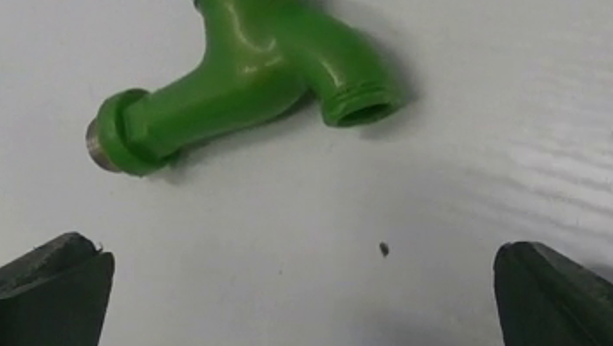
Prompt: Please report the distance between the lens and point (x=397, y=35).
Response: Around 19.6 cm

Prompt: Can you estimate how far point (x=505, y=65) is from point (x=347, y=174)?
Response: Around 5.0 cm

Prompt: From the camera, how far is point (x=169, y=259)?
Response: Around 24.0 cm

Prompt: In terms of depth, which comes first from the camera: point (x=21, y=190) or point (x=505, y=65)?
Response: Point (x=505, y=65)

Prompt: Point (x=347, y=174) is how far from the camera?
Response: Around 20.0 cm

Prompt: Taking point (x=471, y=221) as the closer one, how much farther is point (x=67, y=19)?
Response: Around 12.7 cm

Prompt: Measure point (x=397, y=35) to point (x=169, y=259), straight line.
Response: Around 10.2 cm

